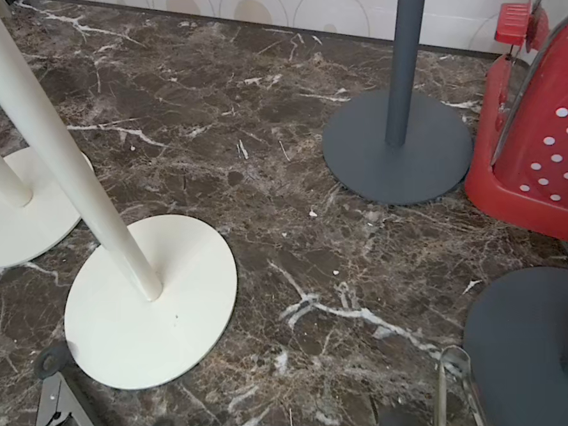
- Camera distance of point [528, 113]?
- about 280 millimetres
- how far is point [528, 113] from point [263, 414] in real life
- about 255 millimetres
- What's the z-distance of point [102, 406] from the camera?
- about 308 millimetres
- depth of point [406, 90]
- about 354 millimetres
